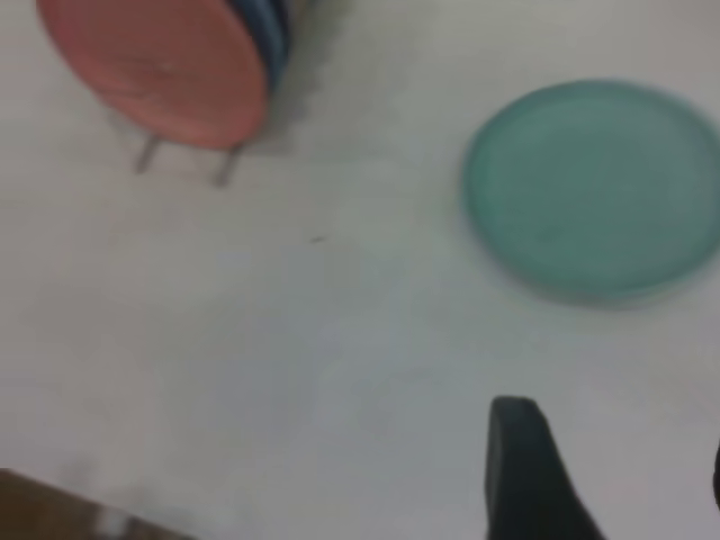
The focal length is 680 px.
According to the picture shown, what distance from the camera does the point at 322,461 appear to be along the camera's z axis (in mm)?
463

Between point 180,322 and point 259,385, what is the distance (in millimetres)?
90

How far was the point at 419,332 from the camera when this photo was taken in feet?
1.650

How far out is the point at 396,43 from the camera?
26.51 inches

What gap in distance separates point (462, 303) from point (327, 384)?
0.382ft

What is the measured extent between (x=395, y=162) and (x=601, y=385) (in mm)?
254

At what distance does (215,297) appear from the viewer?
55.0cm

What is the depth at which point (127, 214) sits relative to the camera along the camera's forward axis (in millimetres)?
612

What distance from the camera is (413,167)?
589 mm

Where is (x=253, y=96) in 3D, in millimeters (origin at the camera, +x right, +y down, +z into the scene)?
(-81, -145, 554)

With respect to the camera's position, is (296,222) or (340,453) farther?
(296,222)

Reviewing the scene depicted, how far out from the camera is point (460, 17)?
2.215 feet

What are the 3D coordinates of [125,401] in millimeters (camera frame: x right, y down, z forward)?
(-170, 93, 512)

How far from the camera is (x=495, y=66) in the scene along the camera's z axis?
2.066 feet

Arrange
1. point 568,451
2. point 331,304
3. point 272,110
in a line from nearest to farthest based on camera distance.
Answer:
1. point 568,451
2. point 331,304
3. point 272,110

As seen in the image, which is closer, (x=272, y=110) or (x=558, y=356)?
(x=558, y=356)

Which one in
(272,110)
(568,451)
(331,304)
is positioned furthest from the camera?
(272,110)

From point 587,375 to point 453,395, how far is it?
9.0cm

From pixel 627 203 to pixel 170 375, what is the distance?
36.9 centimetres

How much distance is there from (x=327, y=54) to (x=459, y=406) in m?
0.389

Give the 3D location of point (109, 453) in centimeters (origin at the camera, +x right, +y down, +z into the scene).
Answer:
(-17.4, 12.7, 49.2)

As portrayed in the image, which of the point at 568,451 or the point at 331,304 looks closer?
the point at 568,451

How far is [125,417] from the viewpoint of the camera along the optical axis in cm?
50.5
